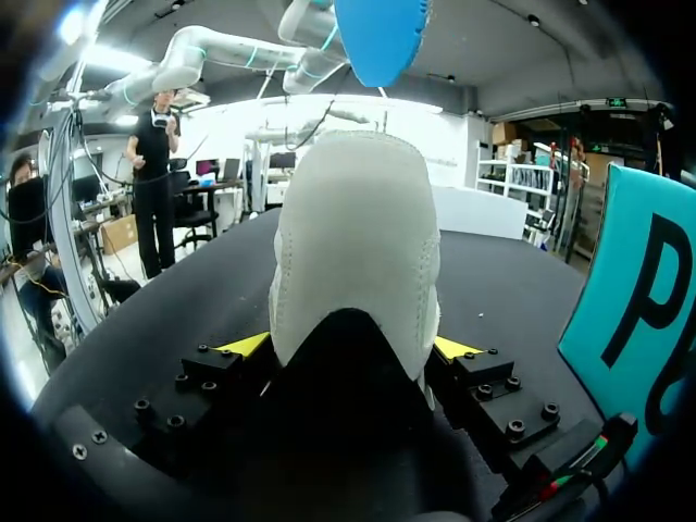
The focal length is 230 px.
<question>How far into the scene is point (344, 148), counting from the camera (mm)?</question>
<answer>Measured from the camera, point (344, 148) is 68 millimetres away.</answer>
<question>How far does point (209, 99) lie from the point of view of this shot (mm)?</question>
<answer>In camera coordinates, point (209, 99) has a depth of 3480 millimetres.</answer>
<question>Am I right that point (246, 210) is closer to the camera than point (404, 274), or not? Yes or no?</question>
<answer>No</answer>
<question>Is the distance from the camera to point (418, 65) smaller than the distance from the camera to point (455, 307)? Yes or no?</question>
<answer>No</answer>
